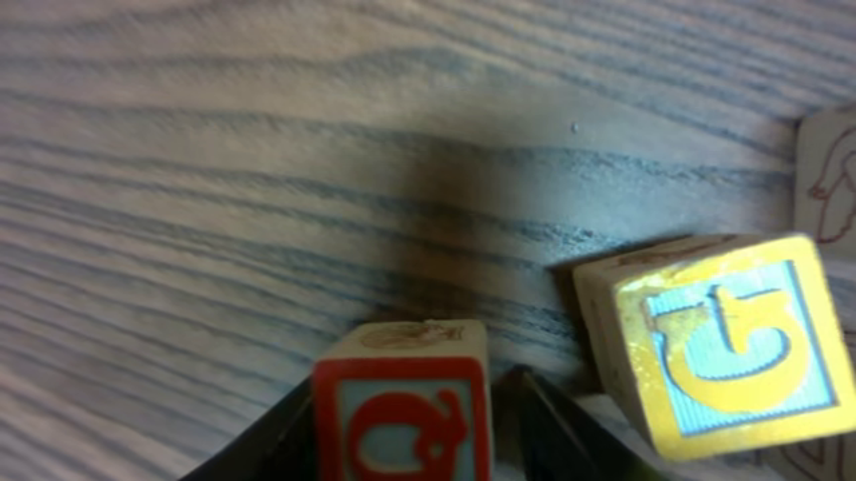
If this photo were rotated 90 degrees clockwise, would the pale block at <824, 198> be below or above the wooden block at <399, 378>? Below.
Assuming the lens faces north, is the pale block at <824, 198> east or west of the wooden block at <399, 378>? East.
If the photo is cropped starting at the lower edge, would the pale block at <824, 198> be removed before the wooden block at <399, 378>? No.
